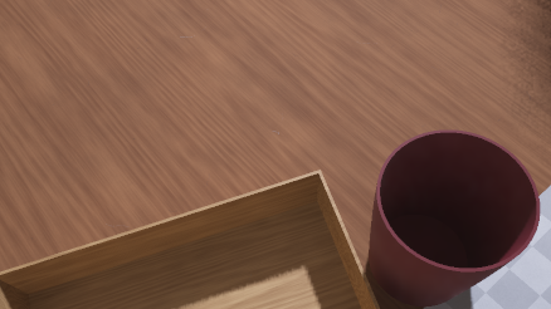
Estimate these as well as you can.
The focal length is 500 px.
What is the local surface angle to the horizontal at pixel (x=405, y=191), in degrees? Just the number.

86

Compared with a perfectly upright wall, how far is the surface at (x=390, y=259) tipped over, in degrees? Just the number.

4

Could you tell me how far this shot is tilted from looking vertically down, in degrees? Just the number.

31

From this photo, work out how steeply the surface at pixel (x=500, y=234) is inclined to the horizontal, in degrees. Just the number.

86

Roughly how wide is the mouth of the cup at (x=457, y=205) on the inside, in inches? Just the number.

2

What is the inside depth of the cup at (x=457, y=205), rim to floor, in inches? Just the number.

3

